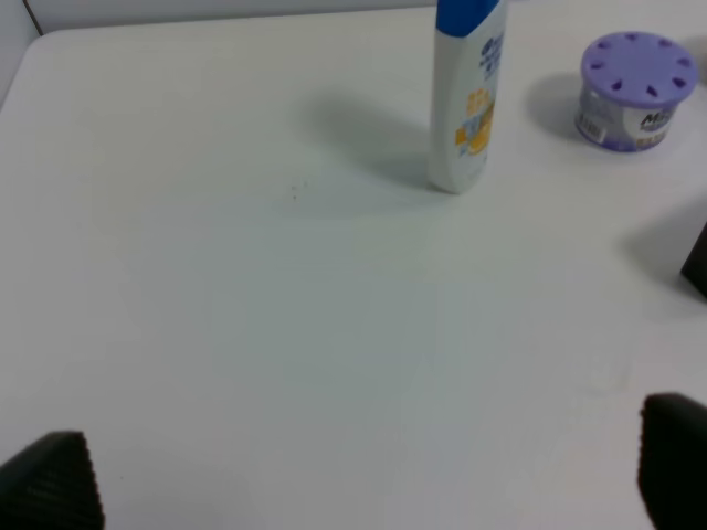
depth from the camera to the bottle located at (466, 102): 39.8 cm
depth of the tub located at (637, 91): 44.2 cm
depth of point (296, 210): 45.9 cm
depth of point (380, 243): 43.9 cm
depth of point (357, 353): 38.9 cm
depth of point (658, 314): 39.7 cm
